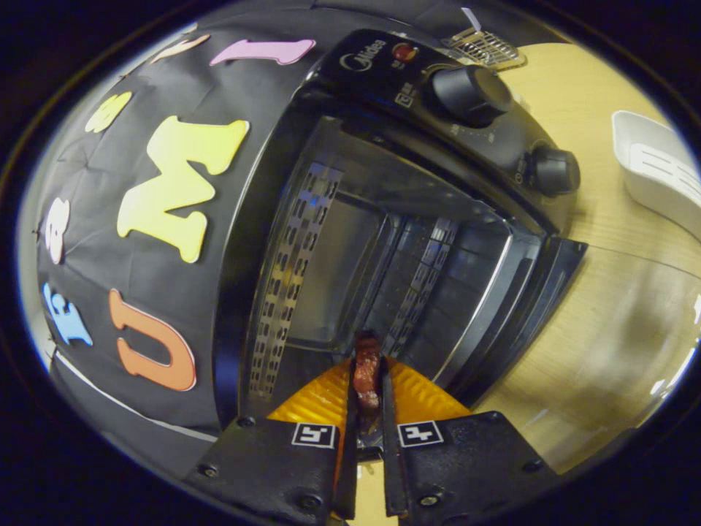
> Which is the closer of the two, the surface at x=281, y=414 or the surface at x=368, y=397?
the surface at x=281, y=414
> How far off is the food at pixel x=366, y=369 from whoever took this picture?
around 106 millimeters
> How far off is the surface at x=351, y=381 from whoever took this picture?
around 103 millimeters
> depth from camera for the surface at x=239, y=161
around 420 millimeters
